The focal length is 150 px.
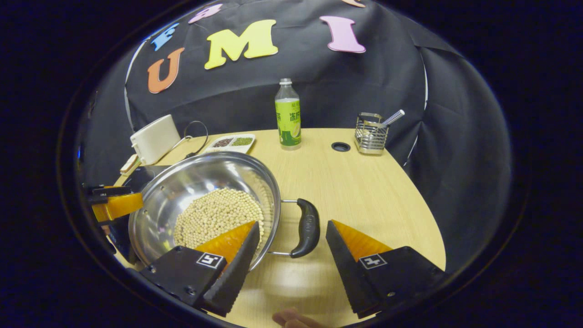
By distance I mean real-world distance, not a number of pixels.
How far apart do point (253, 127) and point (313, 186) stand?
0.504m

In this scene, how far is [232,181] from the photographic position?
26.9 cm

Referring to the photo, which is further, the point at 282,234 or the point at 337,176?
the point at 337,176

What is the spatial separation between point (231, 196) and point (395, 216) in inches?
11.81

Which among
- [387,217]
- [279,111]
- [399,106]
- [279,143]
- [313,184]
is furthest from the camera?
[399,106]

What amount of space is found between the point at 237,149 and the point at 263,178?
22.3 centimetres

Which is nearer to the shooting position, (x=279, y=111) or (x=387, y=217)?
(x=387, y=217)

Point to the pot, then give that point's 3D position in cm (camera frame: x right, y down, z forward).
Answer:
(205, 175), at (-18.1, 1.9, 26.4)

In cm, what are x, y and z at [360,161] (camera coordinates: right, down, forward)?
(16.7, -1.6, 33.5)

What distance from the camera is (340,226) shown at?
123 millimetres

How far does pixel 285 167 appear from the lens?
338 millimetres

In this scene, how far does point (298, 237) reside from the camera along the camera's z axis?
0.187 m

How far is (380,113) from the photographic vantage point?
0.573 meters

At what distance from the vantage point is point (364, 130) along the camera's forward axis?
34.0 cm

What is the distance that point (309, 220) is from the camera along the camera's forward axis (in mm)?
140

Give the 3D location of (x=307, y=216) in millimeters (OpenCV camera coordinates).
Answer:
(16, 58, 145)

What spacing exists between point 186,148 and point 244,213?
45.5 cm

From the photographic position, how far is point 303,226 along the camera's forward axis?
0.136 meters
